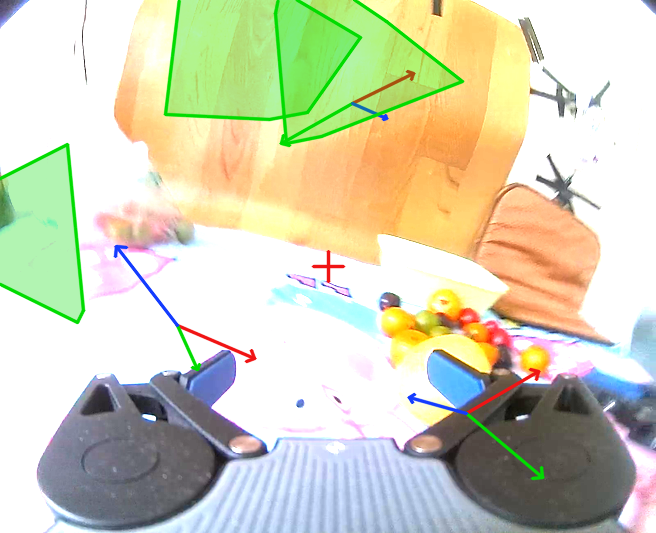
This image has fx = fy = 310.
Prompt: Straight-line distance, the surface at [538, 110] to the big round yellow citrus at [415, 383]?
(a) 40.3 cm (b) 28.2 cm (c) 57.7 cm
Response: (c)

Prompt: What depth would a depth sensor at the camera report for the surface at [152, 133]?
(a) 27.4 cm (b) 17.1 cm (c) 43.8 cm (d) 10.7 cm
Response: (c)

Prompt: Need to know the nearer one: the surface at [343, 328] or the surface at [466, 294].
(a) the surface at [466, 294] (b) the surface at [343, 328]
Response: (b)

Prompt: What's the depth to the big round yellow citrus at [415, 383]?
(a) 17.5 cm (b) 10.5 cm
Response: (a)

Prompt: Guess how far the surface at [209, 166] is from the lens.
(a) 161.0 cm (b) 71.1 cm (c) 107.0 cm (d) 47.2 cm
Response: (d)

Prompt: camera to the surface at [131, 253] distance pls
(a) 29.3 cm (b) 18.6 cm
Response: (a)

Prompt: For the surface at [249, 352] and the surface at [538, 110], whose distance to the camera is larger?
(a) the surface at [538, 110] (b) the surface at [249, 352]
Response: (a)

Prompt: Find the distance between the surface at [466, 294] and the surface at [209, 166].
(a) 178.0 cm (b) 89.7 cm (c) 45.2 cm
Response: (c)

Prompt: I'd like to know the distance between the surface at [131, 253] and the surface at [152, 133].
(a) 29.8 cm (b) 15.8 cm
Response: (a)

